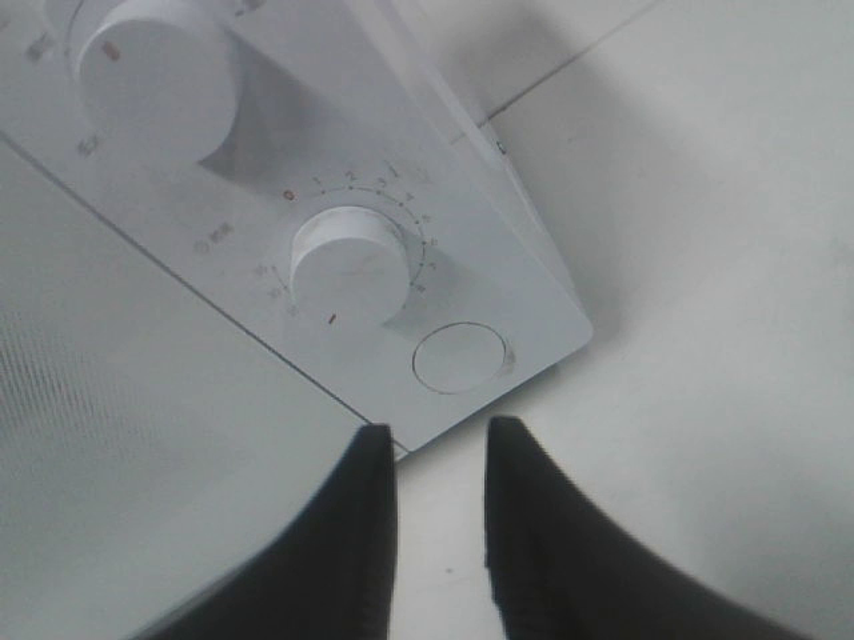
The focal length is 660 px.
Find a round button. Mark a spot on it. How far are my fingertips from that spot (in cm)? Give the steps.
Where the fingertips would meet: pixel (428, 469), depth ~ 12.0 cm
Round button: pixel (462, 358), depth ~ 24.7 cm
Forward = object depth - fingertip depth = 24.7 - 12.0 = 12.7 cm
Right of the fingertips ~ 1.3 cm
Down from the fingertips ~ -0.8 cm
Total distance = sqrt(forward**2 + right**2 + down**2) = sqrt(12.7**2 + 1.3**2 + (-0.8)**2) = 12.8 cm
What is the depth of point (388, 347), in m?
0.24
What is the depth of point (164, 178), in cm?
19.3
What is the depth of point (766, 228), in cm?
26.6
